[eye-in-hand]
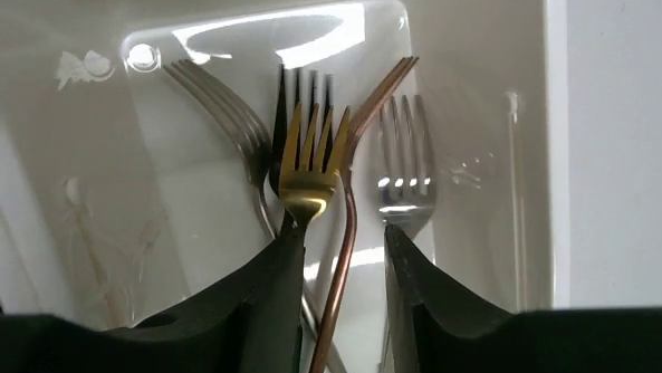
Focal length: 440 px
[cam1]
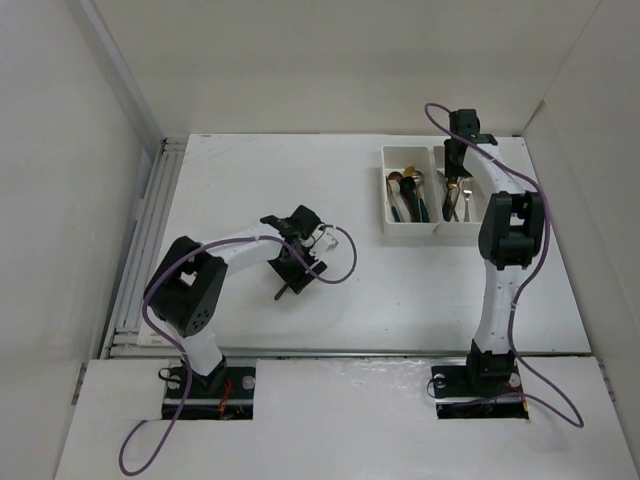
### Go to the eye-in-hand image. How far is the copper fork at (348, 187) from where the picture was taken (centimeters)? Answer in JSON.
{"value_cm": 20.4}

